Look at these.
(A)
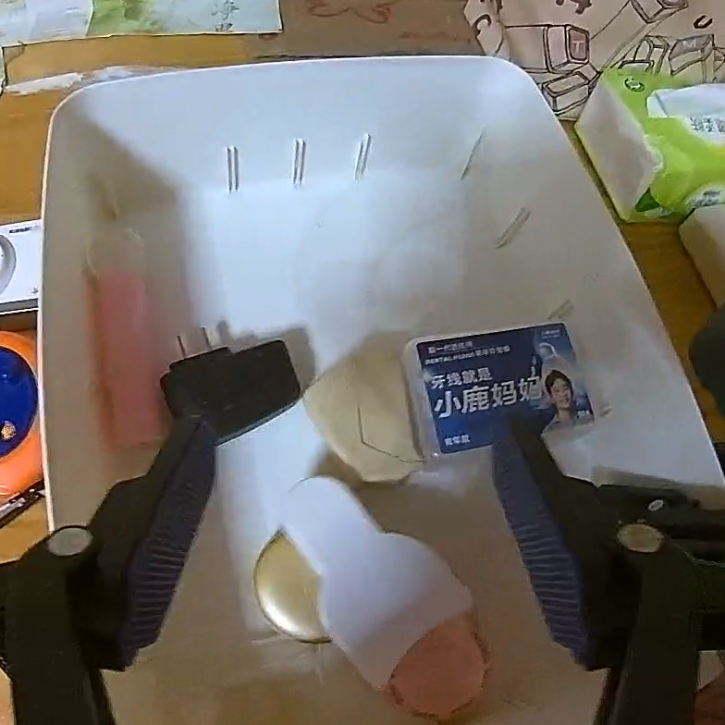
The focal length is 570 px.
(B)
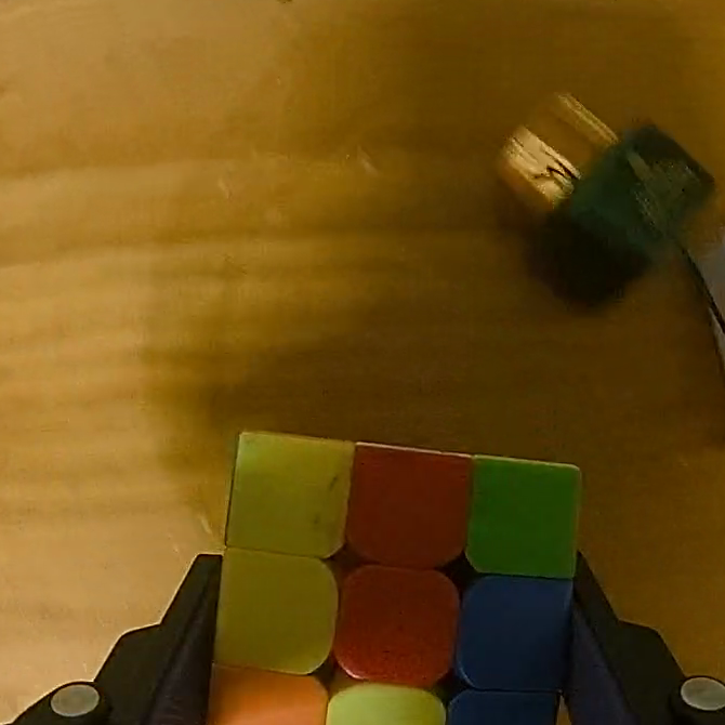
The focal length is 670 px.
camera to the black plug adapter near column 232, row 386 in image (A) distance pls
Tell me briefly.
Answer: Roughly 0.245 m from the viewpoint.
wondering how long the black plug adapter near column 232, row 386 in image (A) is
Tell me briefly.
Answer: Maybe 0.059 m.
